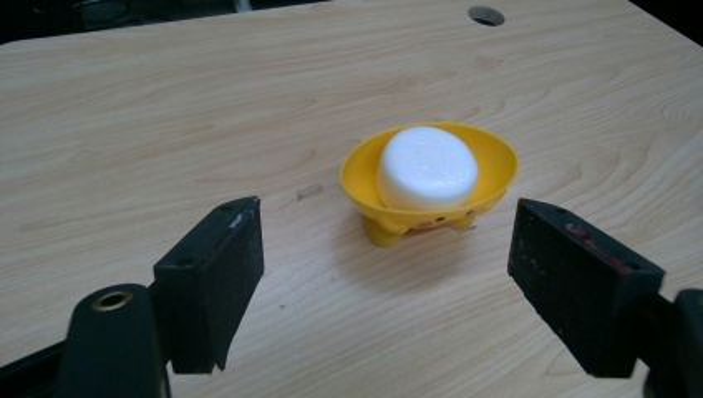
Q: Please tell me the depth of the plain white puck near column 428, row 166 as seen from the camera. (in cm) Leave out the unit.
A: 23.0
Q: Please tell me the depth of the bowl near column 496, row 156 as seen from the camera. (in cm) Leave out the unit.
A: 26.0
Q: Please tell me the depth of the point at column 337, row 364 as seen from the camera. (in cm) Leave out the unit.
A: 21.9
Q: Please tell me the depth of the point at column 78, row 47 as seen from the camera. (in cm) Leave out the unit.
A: 36.1
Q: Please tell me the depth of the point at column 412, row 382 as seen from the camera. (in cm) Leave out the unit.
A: 21.7
